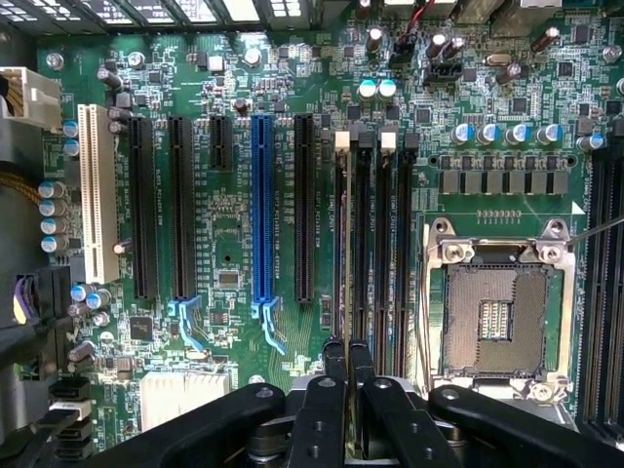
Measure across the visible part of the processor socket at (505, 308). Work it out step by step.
Physical size ≈ 7.7 cm
Edge pixels: (417, 304), (572, 312)
Apparent size = sqrt((572 - 417)^2 + (312 - 304)^2) = 155 px
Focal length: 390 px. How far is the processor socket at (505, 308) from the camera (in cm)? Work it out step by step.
Depth = focal length * physical size / apparent size = 390 * 7.7 / 155 = 19.4 cm
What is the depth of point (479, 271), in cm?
18.8
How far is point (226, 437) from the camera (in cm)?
8.6
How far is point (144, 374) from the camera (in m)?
0.20
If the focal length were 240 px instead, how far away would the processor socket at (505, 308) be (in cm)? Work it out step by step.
Depth = focal length * physical size / apparent size = 240 * 7.7 / 155 = 11.9 cm
